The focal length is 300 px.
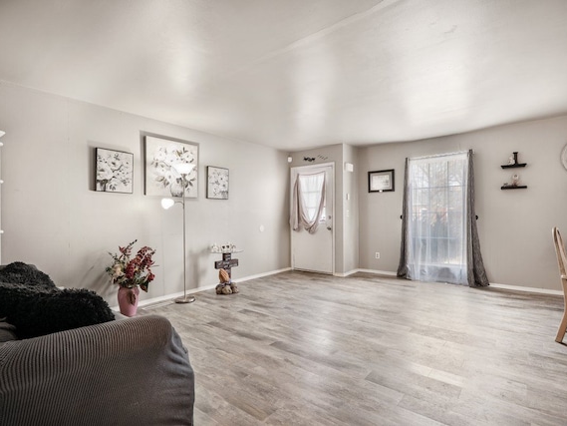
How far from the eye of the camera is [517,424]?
158cm

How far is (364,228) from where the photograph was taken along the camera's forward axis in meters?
5.90

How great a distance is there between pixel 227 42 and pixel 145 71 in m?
0.94

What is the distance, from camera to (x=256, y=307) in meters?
3.69

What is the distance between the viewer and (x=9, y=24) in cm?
207

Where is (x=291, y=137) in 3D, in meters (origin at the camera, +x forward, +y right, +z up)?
(5.06, 0.14, 1.28)

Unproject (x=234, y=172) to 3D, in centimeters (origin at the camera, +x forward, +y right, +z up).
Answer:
(519, -83, 71)

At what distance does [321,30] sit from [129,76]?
6.06ft

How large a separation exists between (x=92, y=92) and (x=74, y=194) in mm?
1123

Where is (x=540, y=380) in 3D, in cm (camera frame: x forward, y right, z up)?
(198, 175, -114)

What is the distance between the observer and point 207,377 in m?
2.12

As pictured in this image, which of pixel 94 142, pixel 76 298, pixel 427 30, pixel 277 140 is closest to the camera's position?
pixel 76 298

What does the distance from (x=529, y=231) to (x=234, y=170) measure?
15.1 ft

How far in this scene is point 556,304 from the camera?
3.57m

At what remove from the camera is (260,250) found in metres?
5.63

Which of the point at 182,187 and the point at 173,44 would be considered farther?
the point at 182,187

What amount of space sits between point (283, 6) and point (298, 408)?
2.43m

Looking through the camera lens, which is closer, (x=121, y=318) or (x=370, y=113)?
(x=121, y=318)

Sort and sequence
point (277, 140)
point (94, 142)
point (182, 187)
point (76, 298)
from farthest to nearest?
point (277, 140)
point (182, 187)
point (94, 142)
point (76, 298)

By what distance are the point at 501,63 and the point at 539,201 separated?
8.64 ft

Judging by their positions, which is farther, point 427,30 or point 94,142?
point 94,142

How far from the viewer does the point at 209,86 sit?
305 centimetres

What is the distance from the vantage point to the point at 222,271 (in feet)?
14.7
